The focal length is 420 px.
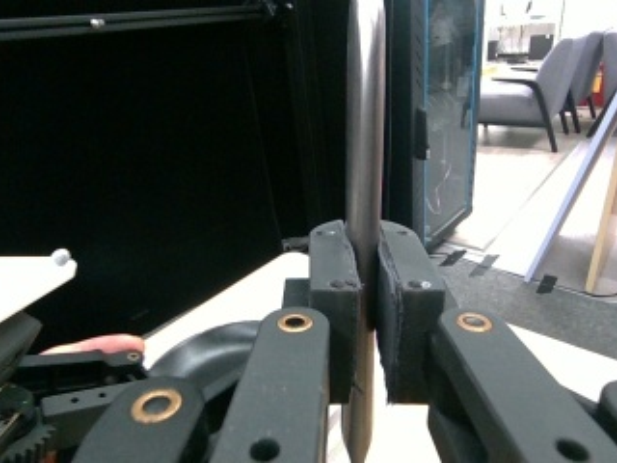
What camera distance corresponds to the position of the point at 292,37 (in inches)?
55.50

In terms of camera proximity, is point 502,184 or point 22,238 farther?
point 502,184

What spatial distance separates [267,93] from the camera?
4.821 ft

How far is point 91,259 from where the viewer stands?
1171 millimetres

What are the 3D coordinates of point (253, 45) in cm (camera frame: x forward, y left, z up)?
(137.0, 17.8, 60.7)

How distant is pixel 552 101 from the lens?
2981mm

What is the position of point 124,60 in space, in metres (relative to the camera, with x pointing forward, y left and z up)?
(1.099, 0.477, 0.443)

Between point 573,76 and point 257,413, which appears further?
point 573,76

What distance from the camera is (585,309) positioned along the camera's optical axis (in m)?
1.467

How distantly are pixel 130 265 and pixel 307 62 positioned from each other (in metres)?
0.885

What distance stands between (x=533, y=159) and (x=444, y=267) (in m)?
1.623

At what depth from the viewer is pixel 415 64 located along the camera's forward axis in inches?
53.73

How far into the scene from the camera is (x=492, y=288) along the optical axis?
1635 millimetres

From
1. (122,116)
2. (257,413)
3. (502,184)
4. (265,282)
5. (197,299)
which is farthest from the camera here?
(502,184)

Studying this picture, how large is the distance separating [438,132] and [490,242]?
64.6cm

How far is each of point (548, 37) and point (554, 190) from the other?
8.839ft

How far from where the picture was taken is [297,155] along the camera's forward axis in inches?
64.22

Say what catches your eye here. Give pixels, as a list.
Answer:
- knife (361,145)
